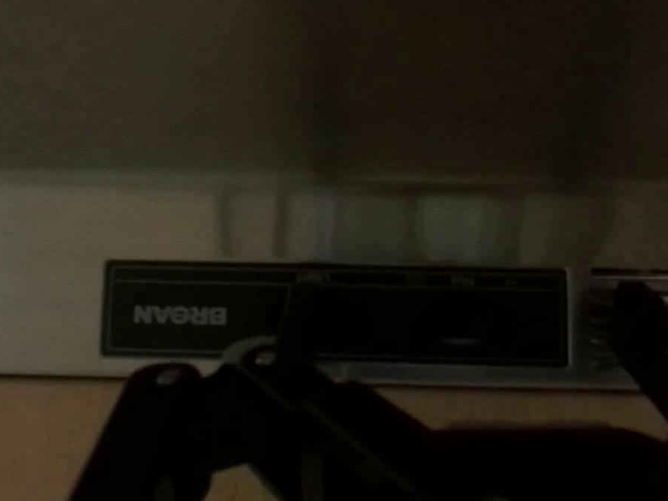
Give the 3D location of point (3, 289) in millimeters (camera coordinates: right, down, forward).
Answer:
(-104, 12, 179)

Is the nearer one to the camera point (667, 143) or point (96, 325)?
point (667, 143)

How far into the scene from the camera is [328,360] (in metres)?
0.17

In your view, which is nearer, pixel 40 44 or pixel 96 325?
pixel 40 44

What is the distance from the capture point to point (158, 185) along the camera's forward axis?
0.18 meters

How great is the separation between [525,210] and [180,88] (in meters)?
0.10

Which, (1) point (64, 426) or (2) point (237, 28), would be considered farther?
(1) point (64, 426)

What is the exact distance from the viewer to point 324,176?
0.17m

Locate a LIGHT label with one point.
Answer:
[314,277]

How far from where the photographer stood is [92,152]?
169 millimetres

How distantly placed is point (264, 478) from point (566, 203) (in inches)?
4.63

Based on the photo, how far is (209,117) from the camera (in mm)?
153

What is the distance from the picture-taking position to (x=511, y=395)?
0.540ft

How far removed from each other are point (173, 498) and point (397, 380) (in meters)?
0.09

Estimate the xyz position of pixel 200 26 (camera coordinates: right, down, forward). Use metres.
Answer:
(-0.030, -0.051, 0.127)

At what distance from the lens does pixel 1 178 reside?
181 millimetres

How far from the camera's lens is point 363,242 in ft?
0.56

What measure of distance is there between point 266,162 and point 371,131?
0.04 m
